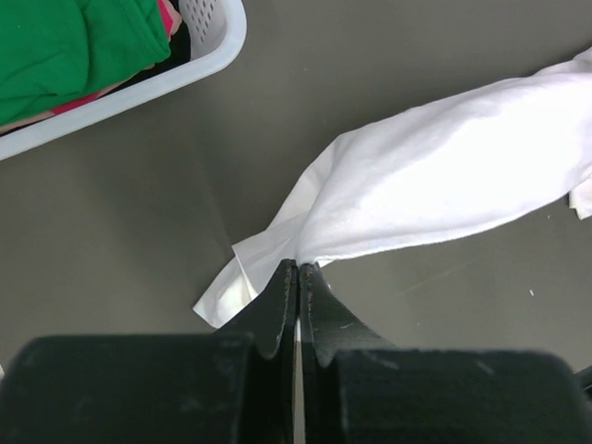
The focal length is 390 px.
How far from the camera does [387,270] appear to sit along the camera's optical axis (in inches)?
16.60

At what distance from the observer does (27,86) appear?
290 mm

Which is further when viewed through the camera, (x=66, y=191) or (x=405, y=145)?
(x=66, y=191)

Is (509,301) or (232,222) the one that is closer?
(232,222)

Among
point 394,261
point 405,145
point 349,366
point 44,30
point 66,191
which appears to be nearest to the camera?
point 349,366

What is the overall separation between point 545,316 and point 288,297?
47.0 cm

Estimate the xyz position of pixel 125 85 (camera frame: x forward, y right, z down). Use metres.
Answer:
(0.327, -0.145, -0.116)

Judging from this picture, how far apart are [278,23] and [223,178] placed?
0.164 meters

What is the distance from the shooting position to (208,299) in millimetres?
390

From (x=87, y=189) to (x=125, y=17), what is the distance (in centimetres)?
16.2

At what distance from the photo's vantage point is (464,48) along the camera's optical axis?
414 mm

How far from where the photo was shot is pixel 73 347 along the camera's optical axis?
0.034 metres

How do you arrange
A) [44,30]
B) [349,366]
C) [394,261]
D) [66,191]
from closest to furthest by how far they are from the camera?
1. [349,366]
2. [44,30]
3. [66,191]
4. [394,261]

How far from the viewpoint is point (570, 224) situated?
0.451 meters

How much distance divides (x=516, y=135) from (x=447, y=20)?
18.8cm

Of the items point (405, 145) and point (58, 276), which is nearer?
point (405, 145)

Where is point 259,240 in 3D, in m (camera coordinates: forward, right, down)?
(0.385, -0.036, 0.019)

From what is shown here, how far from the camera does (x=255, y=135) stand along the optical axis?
39.0cm

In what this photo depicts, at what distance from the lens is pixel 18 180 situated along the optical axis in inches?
14.23

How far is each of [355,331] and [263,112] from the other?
33.8cm

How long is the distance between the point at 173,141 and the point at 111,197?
8.0cm

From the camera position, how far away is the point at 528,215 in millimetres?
443

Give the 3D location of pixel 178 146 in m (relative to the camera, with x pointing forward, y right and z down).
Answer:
(0.380, -0.115, -0.074)
